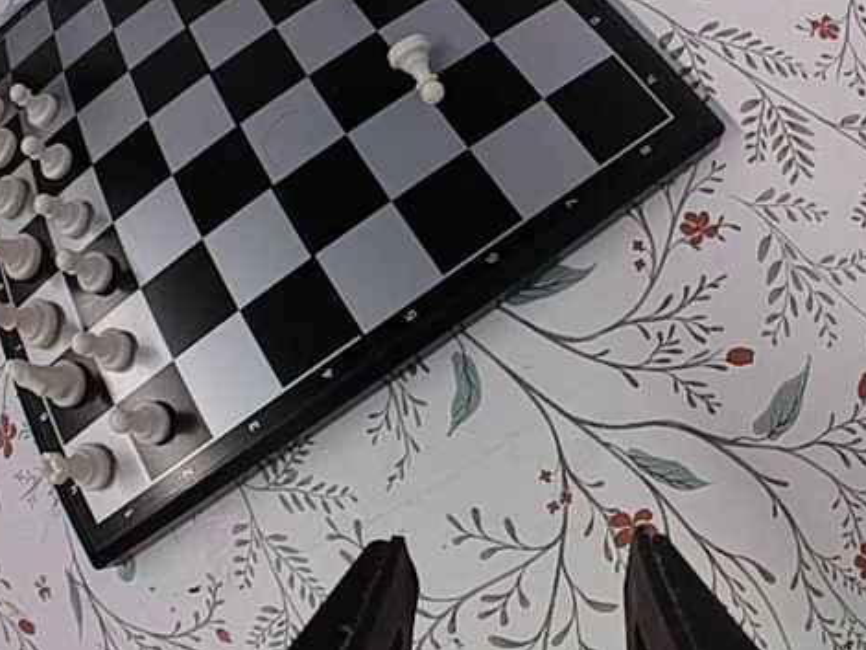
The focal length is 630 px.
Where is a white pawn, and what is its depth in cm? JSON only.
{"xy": [408, 54], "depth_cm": 20.8}
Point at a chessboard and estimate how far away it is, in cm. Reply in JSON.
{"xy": [303, 221], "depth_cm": 20.7}
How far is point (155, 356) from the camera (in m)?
0.20
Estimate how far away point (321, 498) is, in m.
0.20
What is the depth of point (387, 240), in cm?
20.4
